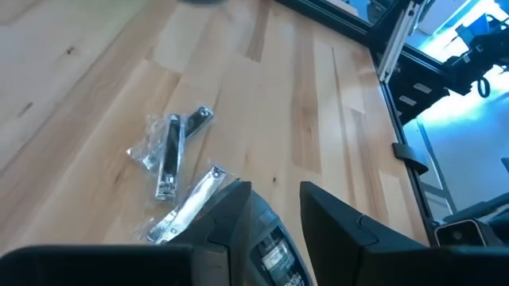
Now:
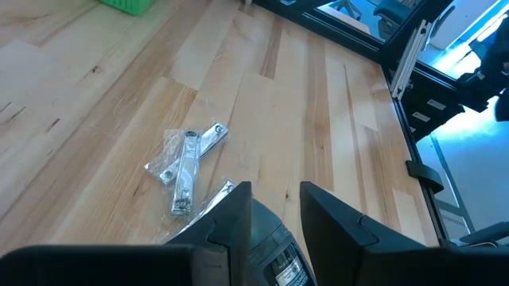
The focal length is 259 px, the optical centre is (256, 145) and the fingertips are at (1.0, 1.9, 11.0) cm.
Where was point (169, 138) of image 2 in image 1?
[152, 123]
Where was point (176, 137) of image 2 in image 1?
[159, 122]
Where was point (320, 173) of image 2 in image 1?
[308, 156]
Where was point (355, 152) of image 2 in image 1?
[342, 134]
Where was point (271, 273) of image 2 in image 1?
[258, 255]
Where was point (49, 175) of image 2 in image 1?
[24, 162]
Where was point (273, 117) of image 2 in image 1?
[260, 100]
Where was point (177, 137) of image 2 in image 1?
[160, 122]
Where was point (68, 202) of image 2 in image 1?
[46, 189]
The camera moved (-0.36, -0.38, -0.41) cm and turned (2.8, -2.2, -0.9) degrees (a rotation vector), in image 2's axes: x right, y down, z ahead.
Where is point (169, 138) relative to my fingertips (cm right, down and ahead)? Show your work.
In image 1: (152, 123)
Lens distortion: small
Without the rotation = (152, 123) rotated by (-2.8, 2.2, 0.9) degrees = (164, 134)
Disparity in x = 164 − 169 = -5 px, too small to triangulate
Depth by eye ≈ 23.3 cm
Right of the camera = (x − centre x) × depth ÷ focal length = (169 − 256) × 23.3 ÷ 259 = -7.8 cm
Down from the camera = (y − centre y) × depth ÷ focal length = (138 − 145) × 23.3 ÷ 259 = -0.6 cm
From the fingertips = (right, down, depth) − fingertips = (-7.8, -0.6, 23.3) − (1.0, 1.9, 11.0) = (-8.8, -2.5, 12.3) cm
Between the fingers? no
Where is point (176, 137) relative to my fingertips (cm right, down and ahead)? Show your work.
In image 1: (159, 122)
Lens distortion: small
Without the rotation = (159, 122) rotated by (-2.8, 2.2, 0.9) degrees = (171, 134)
Disparity in x = 171 − 176 = -5 px, too small to triangulate
Depth by eye ≈ 23.4 cm
Right of the camera = (x − centre x) × depth ÷ focal length = (176 − 256) × 23.4 ÷ 259 = -7.2 cm
Down from the camera = (y − centre y) × depth ÷ focal length = (137 − 145) × 23.4 ÷ 259 = -0.7 cm
From the fingertips = (right, down, depth) − fingertips = (-7.2, -0.7, 23.4) − (1.0, 1.9, 11.0) = (-8.2, -2.6, 12.4) cm
Between the fingers? no
